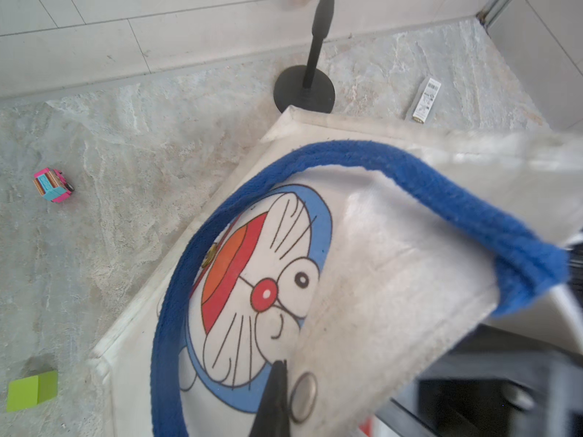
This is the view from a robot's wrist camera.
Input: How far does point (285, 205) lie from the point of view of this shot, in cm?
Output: Roughly 14.3 cm
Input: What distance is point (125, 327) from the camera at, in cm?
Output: Roughly 30.5 cm
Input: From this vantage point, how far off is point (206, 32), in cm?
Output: Roughly 42.5 cm
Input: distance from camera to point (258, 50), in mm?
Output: Roughly 474 mm
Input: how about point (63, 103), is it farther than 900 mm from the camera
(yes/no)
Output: No
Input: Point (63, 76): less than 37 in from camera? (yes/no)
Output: Yes
